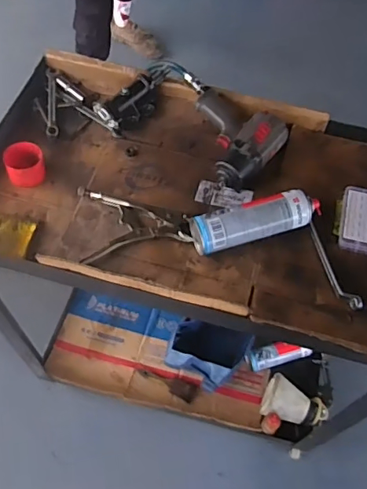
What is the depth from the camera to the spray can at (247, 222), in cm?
81.8
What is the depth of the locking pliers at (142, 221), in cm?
82.9
